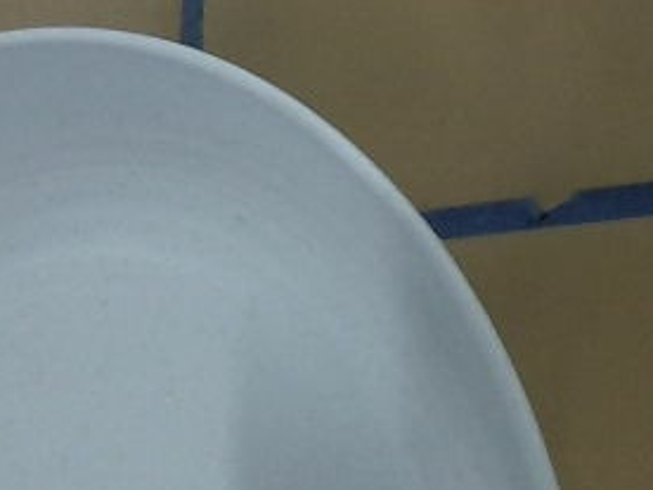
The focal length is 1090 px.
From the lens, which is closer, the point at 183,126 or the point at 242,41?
the point at 183,126

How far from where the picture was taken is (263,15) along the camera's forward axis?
0.390m

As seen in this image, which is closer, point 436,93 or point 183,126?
point 183,126

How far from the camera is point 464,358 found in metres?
0.183

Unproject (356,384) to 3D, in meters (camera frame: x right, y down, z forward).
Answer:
(0.006, 0.025, 0.204)

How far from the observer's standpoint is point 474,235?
1.080 feet

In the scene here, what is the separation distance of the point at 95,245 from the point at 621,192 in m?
0.154

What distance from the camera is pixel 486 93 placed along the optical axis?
33.5cm

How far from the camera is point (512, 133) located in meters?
0.328

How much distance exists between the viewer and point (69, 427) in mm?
221

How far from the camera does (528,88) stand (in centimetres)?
32.7

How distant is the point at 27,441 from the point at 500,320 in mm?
144

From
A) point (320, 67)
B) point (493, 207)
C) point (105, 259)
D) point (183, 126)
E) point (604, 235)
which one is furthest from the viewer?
point (320, 67)

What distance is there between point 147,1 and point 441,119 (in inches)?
5.56

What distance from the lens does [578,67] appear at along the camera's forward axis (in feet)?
1.048

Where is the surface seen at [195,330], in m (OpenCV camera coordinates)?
(-0.024, 0.016, 0.214)

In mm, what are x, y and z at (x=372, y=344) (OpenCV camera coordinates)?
(8, 18, 198)

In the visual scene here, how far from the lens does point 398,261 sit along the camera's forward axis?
18.7 cm

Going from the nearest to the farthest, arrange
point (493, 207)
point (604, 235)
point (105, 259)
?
1. point (105, 259)
2. point (604, 235)
3. point (493, 207)

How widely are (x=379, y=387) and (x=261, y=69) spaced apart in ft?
0.680

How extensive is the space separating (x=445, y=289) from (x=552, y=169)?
148 mm

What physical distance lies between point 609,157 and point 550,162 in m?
0.019
